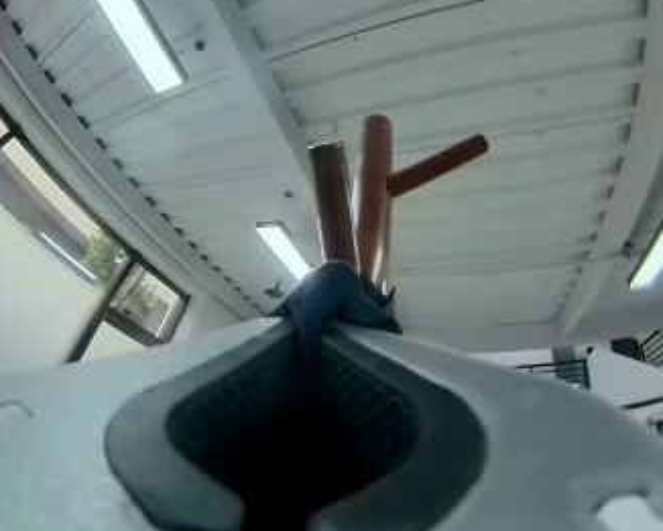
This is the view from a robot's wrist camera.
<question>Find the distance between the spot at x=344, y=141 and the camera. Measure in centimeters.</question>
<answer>165.0 cm</answer>
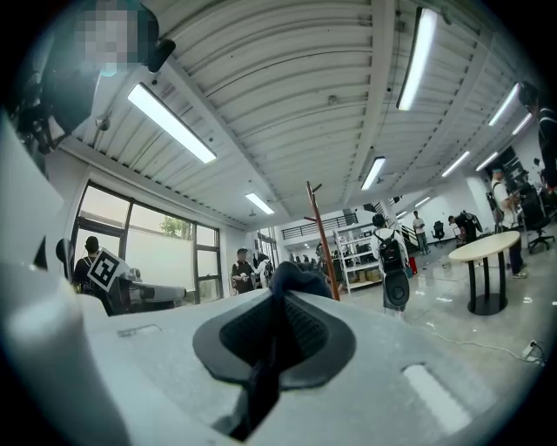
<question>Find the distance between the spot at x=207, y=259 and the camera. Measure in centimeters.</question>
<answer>340.3 cm</answer>
